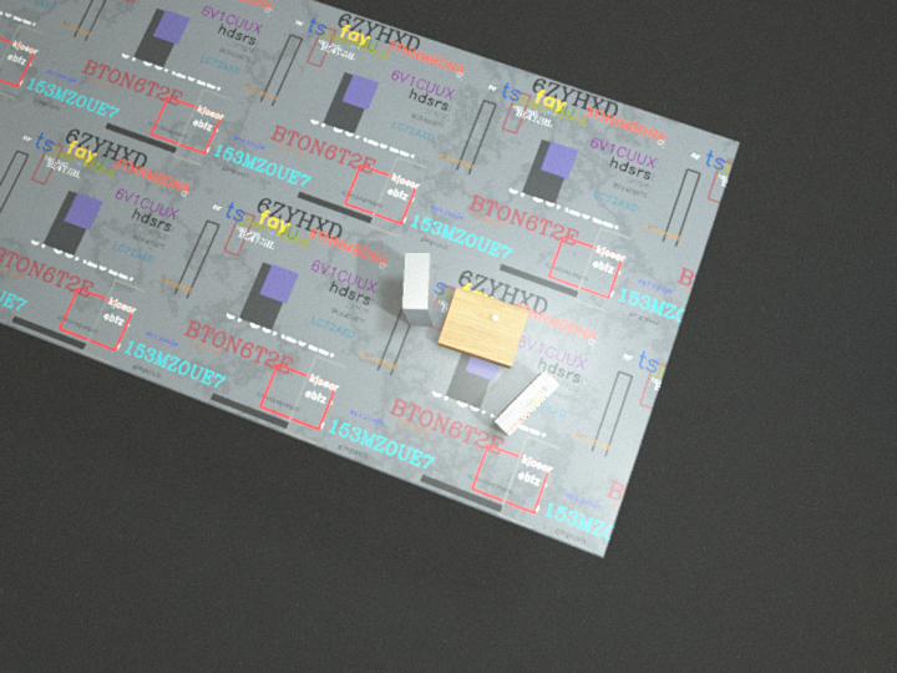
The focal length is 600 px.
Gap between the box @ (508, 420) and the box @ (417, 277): 13.1cm
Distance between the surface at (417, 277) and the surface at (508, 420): 18.6cm
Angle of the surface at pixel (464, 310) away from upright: 90°
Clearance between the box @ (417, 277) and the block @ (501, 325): 1.5cm
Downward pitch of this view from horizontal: 82°
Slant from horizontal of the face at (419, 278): 0°
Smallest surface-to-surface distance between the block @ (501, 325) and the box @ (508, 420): 2.9cm
